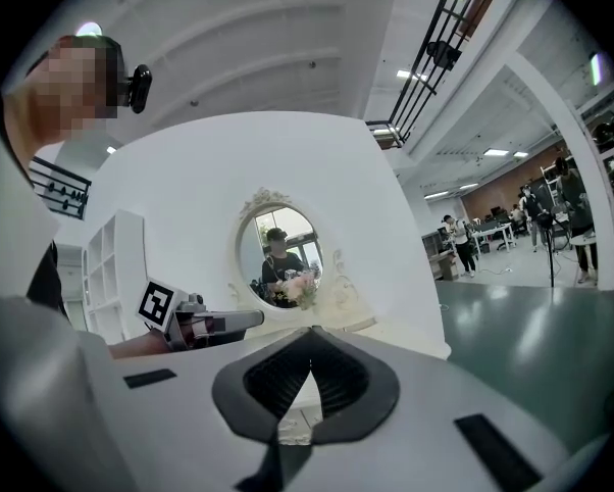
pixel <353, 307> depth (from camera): 72 cm
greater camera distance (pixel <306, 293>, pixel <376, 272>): pixel <376, 272>
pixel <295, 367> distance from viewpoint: 9 cm
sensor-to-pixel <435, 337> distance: 69 cm
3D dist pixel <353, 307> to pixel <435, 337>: 61 cm
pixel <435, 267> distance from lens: 330 cm
